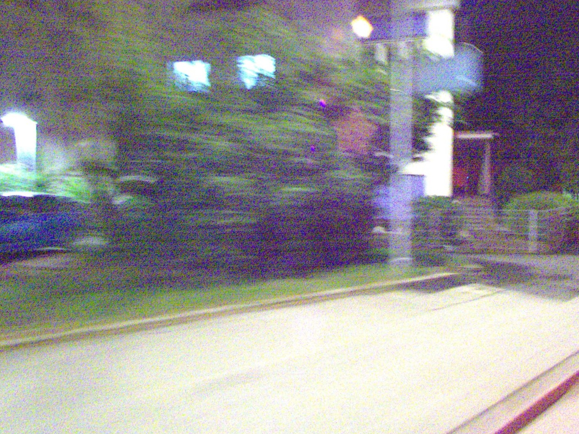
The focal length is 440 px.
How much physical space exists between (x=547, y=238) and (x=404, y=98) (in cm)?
796

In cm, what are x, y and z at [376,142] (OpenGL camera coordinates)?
(158, 130, -798)

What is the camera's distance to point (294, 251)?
7924mm

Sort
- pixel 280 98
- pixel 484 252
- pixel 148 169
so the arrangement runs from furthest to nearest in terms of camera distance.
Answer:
pixel 484 252 > pixel 280 98 > pixel 148 169

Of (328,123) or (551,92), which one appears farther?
(551,92)

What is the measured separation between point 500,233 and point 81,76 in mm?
13162

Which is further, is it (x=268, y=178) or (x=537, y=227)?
(x=537, y=227)

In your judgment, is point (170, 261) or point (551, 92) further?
point (551, 92)

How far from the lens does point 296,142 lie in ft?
23.0

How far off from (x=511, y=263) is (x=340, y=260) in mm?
3538

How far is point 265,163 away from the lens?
7090 mm

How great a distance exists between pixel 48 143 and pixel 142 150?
16.4 metres

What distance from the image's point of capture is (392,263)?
25.6 ft

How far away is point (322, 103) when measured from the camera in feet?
26.0

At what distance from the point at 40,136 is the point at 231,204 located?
1733cm

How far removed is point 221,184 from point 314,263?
2491 millimetres

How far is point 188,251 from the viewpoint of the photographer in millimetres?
6298

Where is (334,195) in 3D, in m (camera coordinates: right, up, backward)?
(0.77, 0.36, -7.55)

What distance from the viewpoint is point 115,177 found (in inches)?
254

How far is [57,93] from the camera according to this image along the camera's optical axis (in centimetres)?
750

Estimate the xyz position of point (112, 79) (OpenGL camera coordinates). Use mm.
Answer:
(-2493, 1869, -6241)

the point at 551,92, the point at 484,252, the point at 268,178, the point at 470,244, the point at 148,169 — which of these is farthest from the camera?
the point at 551,92

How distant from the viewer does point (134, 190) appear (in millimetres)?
6796
